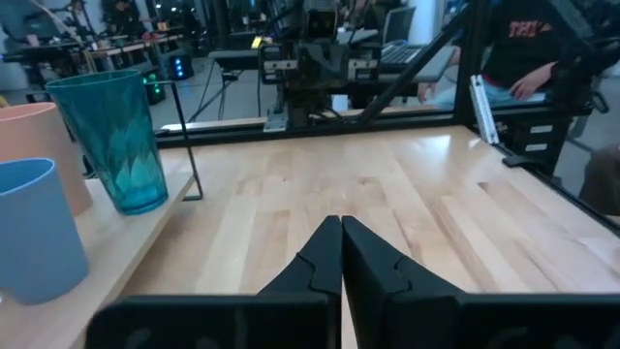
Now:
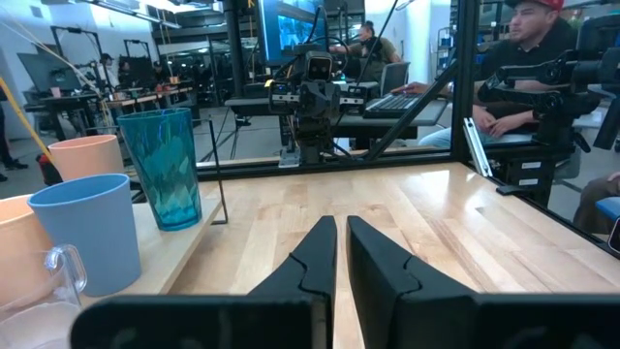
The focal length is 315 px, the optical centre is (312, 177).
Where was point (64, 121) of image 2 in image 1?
[47, 73]
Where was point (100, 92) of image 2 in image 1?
[81, 40]
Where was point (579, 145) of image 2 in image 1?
[596, 106]
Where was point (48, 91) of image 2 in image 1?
[25, 39]
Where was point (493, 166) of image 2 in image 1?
[500, 129]
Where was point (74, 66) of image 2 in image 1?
[49, 10]
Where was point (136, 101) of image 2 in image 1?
[122, 50]
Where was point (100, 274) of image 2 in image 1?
[29, 281]
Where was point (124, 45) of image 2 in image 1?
out of view
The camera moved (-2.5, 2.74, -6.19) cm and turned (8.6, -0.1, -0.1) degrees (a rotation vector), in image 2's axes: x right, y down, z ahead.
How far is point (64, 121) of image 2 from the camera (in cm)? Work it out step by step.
Same point in image 1: (47, 73)
Lens distortion: small
With the camera's turn undone = (47, 73) rotated by (-8.6, 0.1, 0.1) degrees = (58, 123)
Parallax in x = 58 − 64 = -6 px, too small to triangulate
Estimated depth ≈ 368.0 cm
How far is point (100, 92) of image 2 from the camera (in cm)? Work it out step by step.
Same point in image 1: (81, 40)
Lens distortion: small
With the camera's turn undone = (81, 40) rotated by (-8.6, 0.1, 0.1) degrees = (94, 93)
Parallax in x = 94 − 100 = -6 px, too small to triangulate
Estimated depth ≈ 377.1 cm
